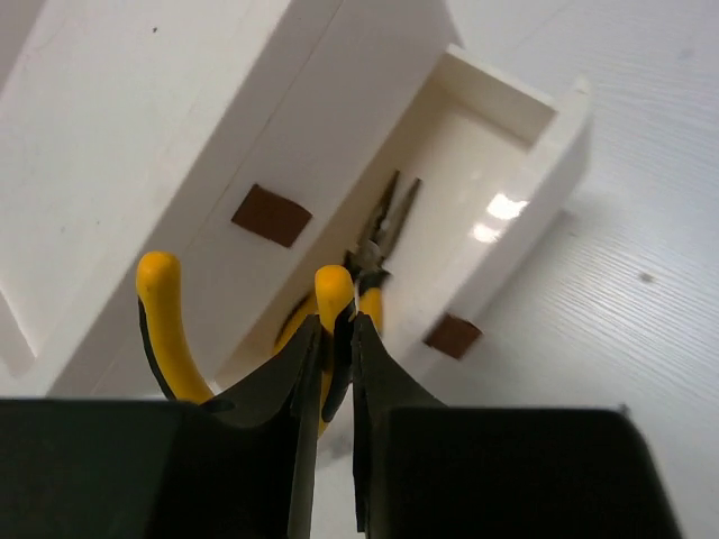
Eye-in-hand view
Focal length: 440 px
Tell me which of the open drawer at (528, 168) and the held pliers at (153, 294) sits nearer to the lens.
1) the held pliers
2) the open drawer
1) the held pliers
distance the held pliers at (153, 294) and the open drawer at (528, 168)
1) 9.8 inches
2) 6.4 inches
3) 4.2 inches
2) 6.4 inches
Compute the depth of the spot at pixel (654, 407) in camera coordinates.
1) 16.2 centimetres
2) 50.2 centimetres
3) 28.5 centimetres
3) 28.5 centimetres
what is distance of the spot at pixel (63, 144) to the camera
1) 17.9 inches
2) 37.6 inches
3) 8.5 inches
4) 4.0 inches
3) 8.5 inches
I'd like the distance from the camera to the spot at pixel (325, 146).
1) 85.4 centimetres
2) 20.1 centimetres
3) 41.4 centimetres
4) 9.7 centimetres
2) 20.1 centimetres
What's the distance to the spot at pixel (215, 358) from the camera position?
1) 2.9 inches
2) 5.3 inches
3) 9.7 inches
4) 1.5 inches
3) 9.7 inches
